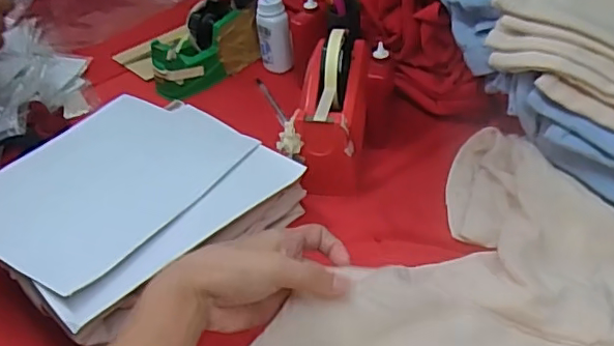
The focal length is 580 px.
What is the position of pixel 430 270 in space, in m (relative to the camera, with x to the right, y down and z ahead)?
(0.107, 0.085, 0.511)

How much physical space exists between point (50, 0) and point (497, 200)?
932 millimetres

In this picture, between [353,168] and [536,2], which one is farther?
[353,168]

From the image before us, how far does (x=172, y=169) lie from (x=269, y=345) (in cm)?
25.0

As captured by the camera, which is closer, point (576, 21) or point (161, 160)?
point (576, 21)

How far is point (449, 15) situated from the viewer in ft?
2.068

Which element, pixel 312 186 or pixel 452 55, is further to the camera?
pixel 452 55

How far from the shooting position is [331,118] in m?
0.582

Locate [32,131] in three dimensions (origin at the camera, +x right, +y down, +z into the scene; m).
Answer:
(-0.343, -0.052, 0.717)

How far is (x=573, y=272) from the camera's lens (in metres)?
0.512

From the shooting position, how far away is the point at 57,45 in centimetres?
94.5

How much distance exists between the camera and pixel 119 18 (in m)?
1.000

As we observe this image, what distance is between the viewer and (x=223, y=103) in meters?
0.761

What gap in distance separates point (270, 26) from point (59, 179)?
338 mm

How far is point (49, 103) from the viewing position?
75.2 centimetres

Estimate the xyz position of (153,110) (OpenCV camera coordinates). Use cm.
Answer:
(-17.8, -7.3, 67.4)

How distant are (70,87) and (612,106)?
0.670 metres

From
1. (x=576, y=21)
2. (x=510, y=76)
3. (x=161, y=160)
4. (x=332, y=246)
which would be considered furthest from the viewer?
(x=161, y=160)

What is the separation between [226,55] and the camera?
801 mm

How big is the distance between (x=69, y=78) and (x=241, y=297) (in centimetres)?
57.1

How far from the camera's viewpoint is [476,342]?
455mm

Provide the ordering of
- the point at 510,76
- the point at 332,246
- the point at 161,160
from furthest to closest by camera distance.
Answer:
the point at 161,160
the point at 510,76
the point at 332,246

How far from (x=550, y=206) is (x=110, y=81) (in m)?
0.618
